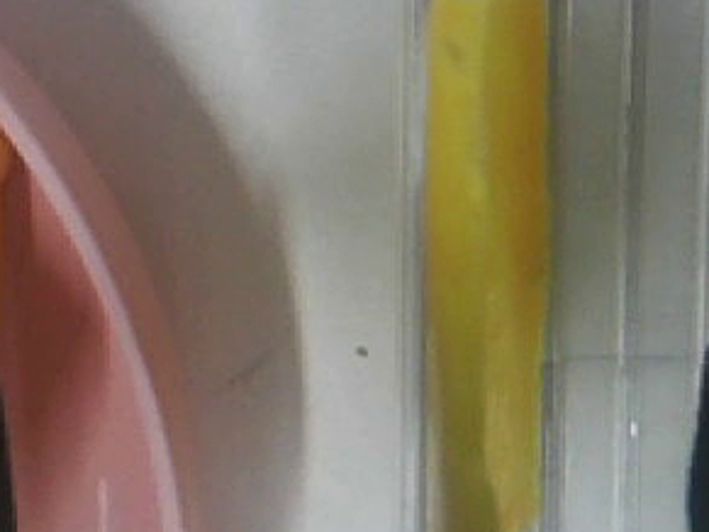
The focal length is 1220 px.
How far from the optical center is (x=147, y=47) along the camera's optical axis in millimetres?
185

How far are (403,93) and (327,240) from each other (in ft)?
0.084

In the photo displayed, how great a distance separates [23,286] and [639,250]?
0.094m

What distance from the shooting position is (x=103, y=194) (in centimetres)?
17.0

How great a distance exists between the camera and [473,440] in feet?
0.418

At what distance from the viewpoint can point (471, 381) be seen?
12.9 centimetres

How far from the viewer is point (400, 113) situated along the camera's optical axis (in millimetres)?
181

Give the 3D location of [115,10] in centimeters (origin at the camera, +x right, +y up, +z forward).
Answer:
(-3.7, 3.9, 18.5)

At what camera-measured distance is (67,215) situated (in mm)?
156

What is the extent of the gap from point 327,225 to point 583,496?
56 millimetres

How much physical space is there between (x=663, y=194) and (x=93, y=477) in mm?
98

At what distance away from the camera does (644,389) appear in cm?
18.4

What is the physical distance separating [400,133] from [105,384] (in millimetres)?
61

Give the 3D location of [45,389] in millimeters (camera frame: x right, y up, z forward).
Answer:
(-49, -19, 195)

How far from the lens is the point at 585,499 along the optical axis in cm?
18.9

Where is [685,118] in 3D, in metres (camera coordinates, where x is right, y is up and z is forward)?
(0.046, 0.020, 0.168)

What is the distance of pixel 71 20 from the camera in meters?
0.186

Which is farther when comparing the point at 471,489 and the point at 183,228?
the point at 183,228

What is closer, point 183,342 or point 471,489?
point 471,489

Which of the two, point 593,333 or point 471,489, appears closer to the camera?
point 471,489
